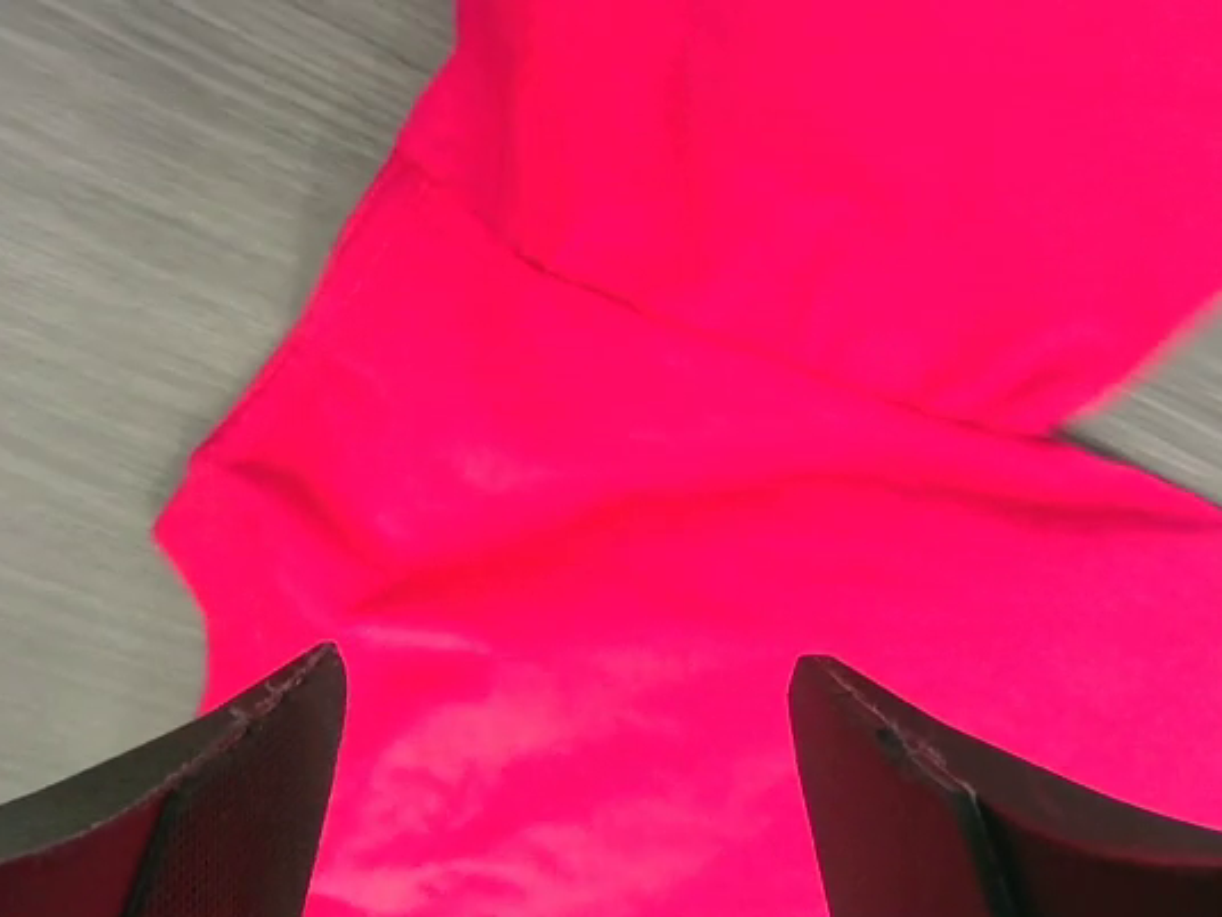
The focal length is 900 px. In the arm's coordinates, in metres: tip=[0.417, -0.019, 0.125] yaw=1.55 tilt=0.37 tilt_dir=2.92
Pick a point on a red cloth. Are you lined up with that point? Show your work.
Red cloth: at (712, 313)
Spot straight below the gripper: (546, 414)
Offset right in the picture ~ 0.044 m
Offset up in the picture ~ 0.027 m
Picture right, in the arm's axes = (cos(yaw), sin(yaw)) = (cos(1.55), sin(1.55)) = (0.021, 1.000)
Picture up, in the arm's axes = (-sin(yaw), cos(yaw)) = (-1.000, 0.021)
Move = offset right * picture right + offset up * picture up = 0.044 * (0.021, 1.000) + 0.027 * (-1.000, 0.021) = (-0.026, 0.045) m
Target = tip + move = (0.417, -0.019) + (-0.026, 0.045) = (0.391, 0.026) m
Length of the move = sqrt((-0.026)**2 + 0.045**2) = 0.052 m
Lined up (within 0.02 m)? 0.052 >= 0.02, so no
